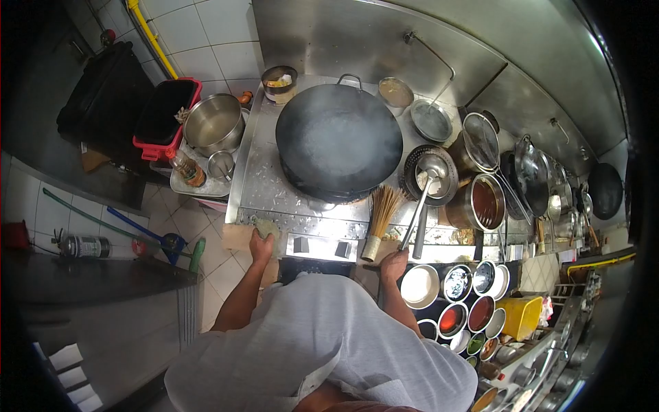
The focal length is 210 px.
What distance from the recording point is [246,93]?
119.8 cm

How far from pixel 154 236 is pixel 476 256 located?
2.10 meters

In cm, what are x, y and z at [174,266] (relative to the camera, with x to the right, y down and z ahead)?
(-110.8, 53.2, 124.8)

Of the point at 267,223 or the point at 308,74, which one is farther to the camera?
the point at 308,74

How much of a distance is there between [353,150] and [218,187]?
57.3cm

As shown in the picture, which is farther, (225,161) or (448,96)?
(448,96)

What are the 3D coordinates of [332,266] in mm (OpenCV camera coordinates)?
(79, 479, 1369)

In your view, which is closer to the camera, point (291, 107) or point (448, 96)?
point (291, 107)

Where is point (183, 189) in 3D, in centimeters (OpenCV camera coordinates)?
(-60.4, -2.5, 78.6)

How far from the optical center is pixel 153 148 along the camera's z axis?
79.1 cm

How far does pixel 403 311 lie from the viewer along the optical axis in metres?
0.48

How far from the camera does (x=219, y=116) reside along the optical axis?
0.85m

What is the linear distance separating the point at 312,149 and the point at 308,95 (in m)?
0.21

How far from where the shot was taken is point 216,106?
0.77 metres

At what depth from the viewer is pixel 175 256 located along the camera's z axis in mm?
1274

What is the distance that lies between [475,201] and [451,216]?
1762 mm

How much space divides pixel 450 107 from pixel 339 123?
71.4 centimetres

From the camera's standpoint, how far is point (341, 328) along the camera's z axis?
0.878 ft

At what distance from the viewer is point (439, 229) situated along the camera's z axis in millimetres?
809

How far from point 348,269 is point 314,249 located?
2.569ft

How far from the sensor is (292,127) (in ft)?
2.33
